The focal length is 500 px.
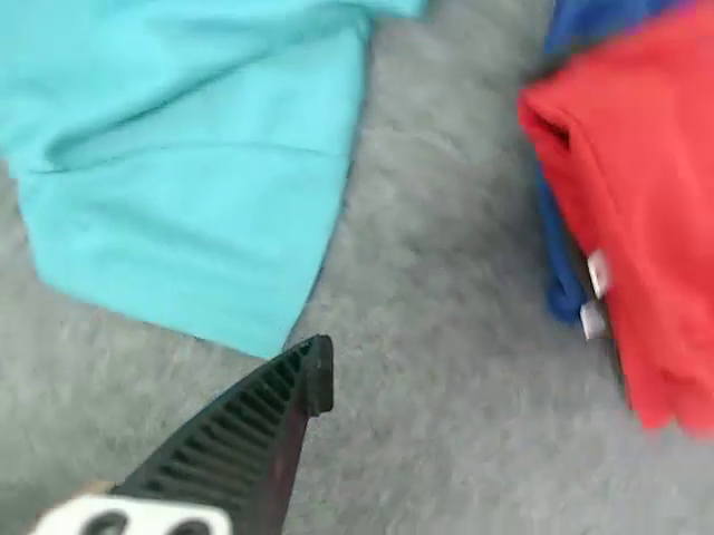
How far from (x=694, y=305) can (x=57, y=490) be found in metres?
0.293

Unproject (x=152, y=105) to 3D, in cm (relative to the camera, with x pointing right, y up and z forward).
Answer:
(-9.3, 7.1, 21.8)

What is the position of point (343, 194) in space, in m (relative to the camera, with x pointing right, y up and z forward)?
(-0.012, 0.035, 0.237)

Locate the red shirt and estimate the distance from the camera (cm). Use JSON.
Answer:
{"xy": [636, 190], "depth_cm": 17.9}

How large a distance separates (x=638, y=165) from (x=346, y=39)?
0.438ft

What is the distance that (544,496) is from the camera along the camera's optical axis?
0.912 feet

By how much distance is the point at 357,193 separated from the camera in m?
0.238

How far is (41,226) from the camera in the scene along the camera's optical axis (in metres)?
0.218

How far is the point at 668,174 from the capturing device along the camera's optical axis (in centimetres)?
18.3

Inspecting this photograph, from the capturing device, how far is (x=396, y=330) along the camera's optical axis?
251 mm

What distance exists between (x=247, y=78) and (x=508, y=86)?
122 mm

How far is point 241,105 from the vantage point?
0.735ft

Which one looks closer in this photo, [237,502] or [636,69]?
[237,502]

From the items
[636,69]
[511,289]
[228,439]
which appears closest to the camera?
[228,439]

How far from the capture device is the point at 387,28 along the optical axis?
0.229 m

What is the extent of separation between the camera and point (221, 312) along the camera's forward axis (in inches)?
9.28

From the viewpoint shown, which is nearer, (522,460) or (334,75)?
(334,75)

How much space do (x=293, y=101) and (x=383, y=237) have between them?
75mm
